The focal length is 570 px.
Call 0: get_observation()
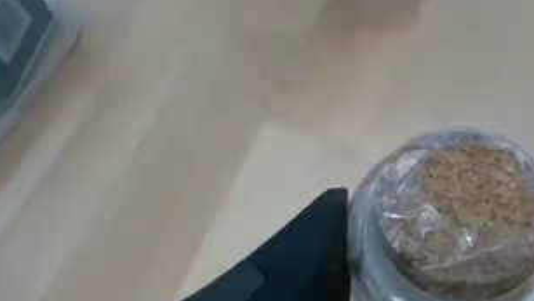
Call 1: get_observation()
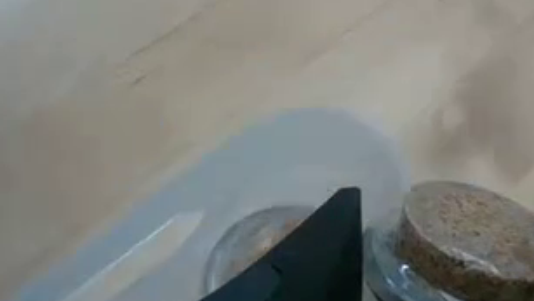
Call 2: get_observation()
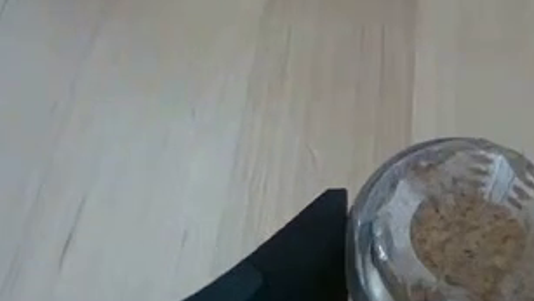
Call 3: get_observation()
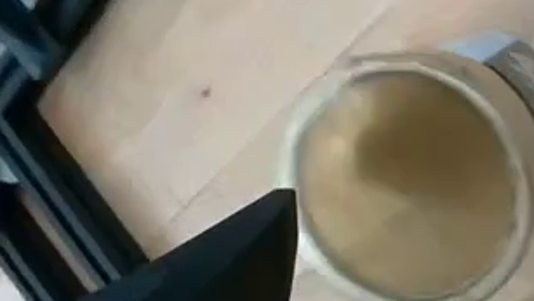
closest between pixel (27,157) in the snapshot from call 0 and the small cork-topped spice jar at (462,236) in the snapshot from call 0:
the small cork-topped spice jar at (462,236) in the snapshot from call 0
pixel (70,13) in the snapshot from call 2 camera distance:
7.1 in
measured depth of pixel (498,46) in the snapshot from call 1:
9.0 in
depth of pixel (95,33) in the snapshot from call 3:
12.2 in
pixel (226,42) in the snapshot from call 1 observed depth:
9.4 in
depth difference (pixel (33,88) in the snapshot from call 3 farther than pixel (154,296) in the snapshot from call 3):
10.4 in
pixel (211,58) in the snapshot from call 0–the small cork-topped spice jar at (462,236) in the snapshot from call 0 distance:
8.2 in
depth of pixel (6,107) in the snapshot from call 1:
9.2 in
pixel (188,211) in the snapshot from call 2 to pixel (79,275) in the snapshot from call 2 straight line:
1.1 in
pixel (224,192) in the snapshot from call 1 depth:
8.5 in
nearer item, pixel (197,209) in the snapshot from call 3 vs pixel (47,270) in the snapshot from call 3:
pixel (197,209) in the snapshot from call 3
